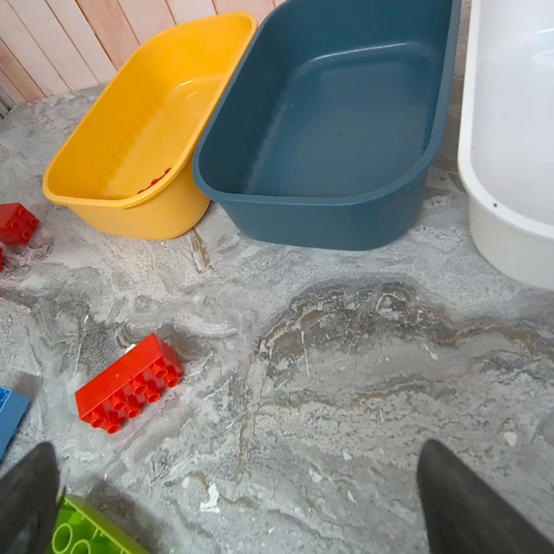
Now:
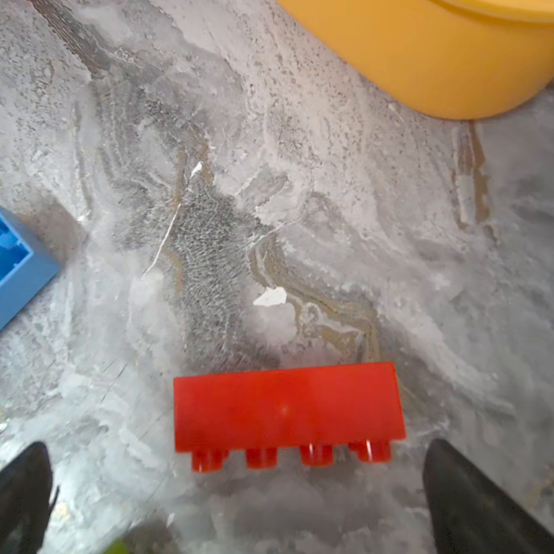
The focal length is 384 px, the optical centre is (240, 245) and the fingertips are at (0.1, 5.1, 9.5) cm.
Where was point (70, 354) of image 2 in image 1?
[44, 436]
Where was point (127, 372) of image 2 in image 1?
[72, 426]
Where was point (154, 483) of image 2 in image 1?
[94, 466]
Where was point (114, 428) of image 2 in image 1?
[71, 454]
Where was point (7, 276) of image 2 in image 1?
[2, 407]
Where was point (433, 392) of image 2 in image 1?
[203, 344]
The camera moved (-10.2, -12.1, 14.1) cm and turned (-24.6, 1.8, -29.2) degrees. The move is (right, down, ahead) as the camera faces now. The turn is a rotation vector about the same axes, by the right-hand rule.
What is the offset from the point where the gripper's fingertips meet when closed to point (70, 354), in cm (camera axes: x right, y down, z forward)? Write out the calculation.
Match in image 1: (44, 436)
Lens distortion: small
With the camera's turn undone = (44, 436) rotated by (24.6, -1.8, 29.2) degrees = (15, 151)
Disparity in y = 151 − 354 = -203 px
Pixels from centre = 151 − 245 = -94 px
Depth = (focal length × move down − pixels from centre × move ahead) ÷ disparity = (384 × (-12.1) − (-94) × 14.1) ÷ (-203) = (-4646.4 − (-1325.4)) ÷ (-203) = -3321 ÷ (-203) = 16.4 cm
Right of the camera ≈ -7.3 cm
Down from the camera ≈ 4.3 cm
From the fingertips = (right, down, depth) − fingertips = (-7.3, 4.3, 16.4) − (0.1, 5.1, 9.5) = (-7.4, -0.8, 6.9) cm
Between the fingers? no
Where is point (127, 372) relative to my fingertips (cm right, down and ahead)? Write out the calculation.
Match in image 1: (72, 426)
Lens distortion: small
With the camera's turn undone = (72, 426) rotated by (24.6, -1.8, 29.2) degrees = (43, 156)
Disparity in y = 156 − 372 = -216 px
Pixels from centre = 156 − 245 = -89 px
Depth = (focal length × move down − pixels from centre × move ahead) ÷ disparity = (384 × (-12.1) − (-89) × 14.1) ÷ (-216) = (-4646.4 − (-1254.9)) ÷ (-216) = -3391.5 ÷ (-216) = 15.7 cm
Right of the camera ≈ -4.6 cm
Down from the camera ≈ 4.9 cm
From the fingertips = (right, down, depth) − fingertips = (-4.6, 4.9, 15.7) − (0.1, 5.1, 9.5) = (-4.7, -0.2, 6.2) cm
Between the fingers? no
